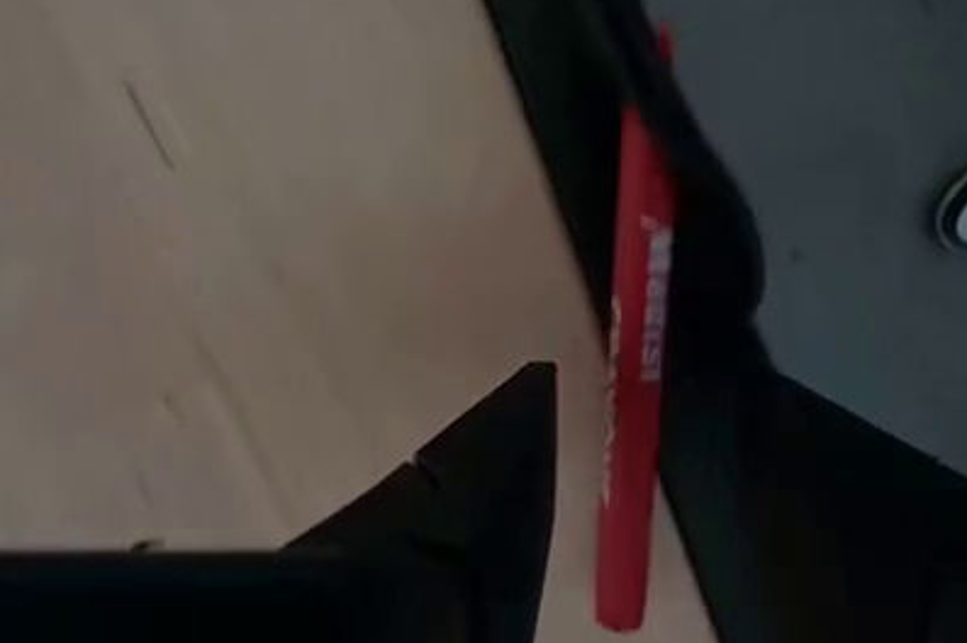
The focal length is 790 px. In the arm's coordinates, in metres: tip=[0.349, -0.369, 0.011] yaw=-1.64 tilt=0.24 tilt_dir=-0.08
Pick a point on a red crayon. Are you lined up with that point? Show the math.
Red crayon: at (634, 266)
Where the gripper would land: (654, 392)
Error right in the picture ≈ -0.003 m
Error up in the picture ≈ 0.019 m
Picture right, in the arm's axes = (cos(yaw), sin(yaw)) = (cos(-1.64), sin(-1.64)) = (-0.069, -0.998)
Picture up, in the arm's axes = (-sin(yaw), cos(yaw)) = (0.998, -0.069)
Move = error right · picture right + error up · picture up = -0.003 · (-0.069, -0.998) + 0.019 · (0.998, -0.069) = (0.019, 0.002) m
New position = tip + move = (0.349, -0.369) + (0.019, 0.002) = (0.368, -0.367) m
Length of the move = √(0.019² + 0.002²) = 0.019 m
Lined up (within 0.02 m)? 0.019 < 0.02, so yes
